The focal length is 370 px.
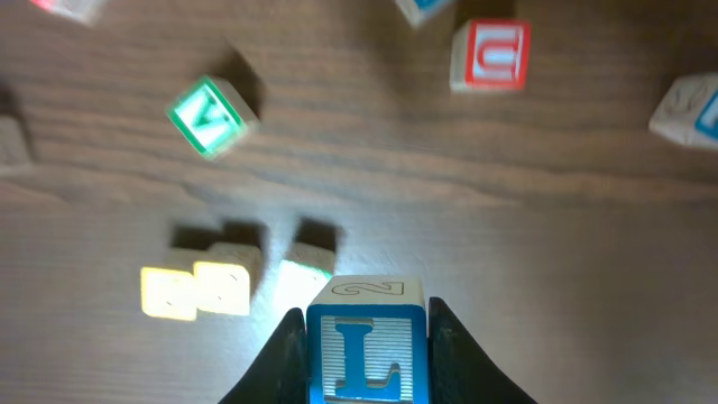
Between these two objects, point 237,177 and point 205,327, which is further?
point 205,327

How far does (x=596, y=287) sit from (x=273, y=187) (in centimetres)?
22.1

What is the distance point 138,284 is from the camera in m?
0.24

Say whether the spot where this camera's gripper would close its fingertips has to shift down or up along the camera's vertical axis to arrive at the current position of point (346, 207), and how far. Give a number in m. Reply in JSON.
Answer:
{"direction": "up", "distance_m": 0.031}

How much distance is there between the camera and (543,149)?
218 mm

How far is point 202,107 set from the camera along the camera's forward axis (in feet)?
0.60

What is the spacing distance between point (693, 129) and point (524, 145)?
0.08m

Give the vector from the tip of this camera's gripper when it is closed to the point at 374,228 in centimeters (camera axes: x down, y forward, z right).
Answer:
(-1.7, 13.5, 1.2)

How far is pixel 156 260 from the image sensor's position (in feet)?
0.77

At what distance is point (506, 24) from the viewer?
173mm

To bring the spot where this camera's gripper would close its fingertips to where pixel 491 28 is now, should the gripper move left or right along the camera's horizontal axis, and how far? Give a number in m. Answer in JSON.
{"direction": "right", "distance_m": 0.066}

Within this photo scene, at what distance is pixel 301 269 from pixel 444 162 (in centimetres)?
10.6

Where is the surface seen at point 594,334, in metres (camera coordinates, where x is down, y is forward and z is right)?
(0.093, 0.248, 0.164)

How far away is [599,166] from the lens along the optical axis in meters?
0.22

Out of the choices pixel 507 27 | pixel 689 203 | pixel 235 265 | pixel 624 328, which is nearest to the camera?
pixel 507 27

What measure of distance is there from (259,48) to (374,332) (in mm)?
178

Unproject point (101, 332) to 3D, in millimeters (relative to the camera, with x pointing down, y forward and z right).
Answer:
(92, 249, -176)

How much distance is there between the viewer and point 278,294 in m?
0.21

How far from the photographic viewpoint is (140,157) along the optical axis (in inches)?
8.65

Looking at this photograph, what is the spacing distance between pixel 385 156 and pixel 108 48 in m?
0.17

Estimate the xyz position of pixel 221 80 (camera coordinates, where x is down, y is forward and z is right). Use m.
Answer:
(-0.065, 0.196, -0.072)

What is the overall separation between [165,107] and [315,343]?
186mm

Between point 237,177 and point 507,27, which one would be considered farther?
point 237,177

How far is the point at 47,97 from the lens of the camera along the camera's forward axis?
21.1cm

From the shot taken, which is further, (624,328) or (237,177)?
(624,328)

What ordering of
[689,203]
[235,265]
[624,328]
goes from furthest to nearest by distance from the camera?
[624,328] > [689,203] > [235,265]

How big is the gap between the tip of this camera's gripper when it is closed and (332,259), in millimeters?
137
